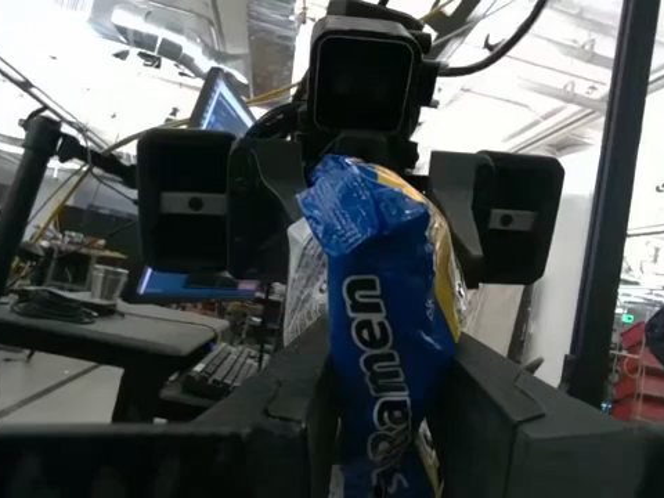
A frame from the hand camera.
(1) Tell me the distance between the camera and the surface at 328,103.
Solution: 8.1 inches
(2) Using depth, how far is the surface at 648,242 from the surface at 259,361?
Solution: 195.2 inches
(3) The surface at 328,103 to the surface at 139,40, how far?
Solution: 151.4 inches
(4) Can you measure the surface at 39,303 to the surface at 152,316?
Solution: 10.4 inches
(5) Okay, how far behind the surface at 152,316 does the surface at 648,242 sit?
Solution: 137.8 inches
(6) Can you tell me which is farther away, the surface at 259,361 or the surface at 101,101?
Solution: the surface at 101,101
